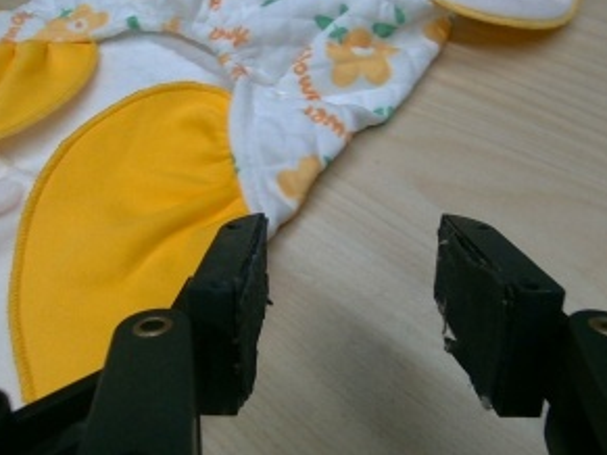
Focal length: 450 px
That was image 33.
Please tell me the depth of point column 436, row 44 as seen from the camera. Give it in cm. 19.1 centimetres
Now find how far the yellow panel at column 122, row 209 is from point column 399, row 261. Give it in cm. 9.4 centimetres
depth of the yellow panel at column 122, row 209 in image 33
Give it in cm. 15.3 centimetres
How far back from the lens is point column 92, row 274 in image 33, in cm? 14.2 centimetres
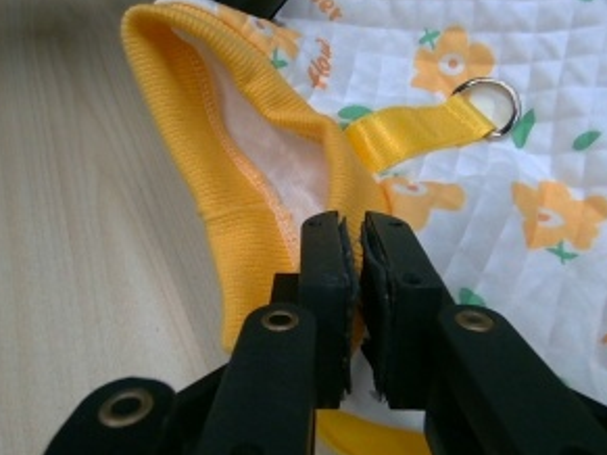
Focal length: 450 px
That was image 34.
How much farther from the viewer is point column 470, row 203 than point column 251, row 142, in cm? 2.3 centimetres
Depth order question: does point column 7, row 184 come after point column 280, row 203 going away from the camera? yes
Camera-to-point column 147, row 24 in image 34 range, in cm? 11.0 centimetres
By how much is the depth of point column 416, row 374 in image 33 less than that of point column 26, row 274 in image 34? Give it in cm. 3.8 centimetres
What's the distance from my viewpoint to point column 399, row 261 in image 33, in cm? 14.4 centimetres
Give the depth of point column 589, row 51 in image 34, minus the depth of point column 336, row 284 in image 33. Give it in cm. 2.6 centimetres
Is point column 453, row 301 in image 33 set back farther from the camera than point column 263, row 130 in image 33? no
